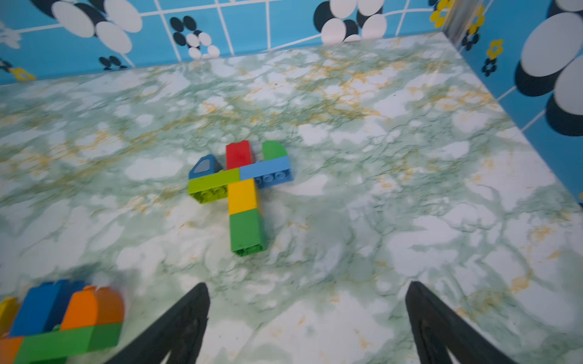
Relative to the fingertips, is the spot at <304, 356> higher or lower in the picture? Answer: In the picture, the spot at <304, 356> appears lower than the fingertips.
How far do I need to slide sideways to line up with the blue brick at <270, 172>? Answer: 4.2 centimeters left to line up with the blue brick at <270, 172>.
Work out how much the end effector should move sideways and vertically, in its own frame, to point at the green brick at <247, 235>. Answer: To line the gripper up with the green brick at <247, 235> in its own frame, it should move 5.9 centimeters left and 5.8 centimeters down.
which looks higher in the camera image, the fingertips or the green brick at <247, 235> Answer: The green brick at <247, 235> is higher in the camera image.
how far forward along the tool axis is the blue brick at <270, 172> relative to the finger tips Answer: Approx. 16.5 centimeters.
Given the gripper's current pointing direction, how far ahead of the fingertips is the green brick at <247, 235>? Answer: About 10.3 centimeters.
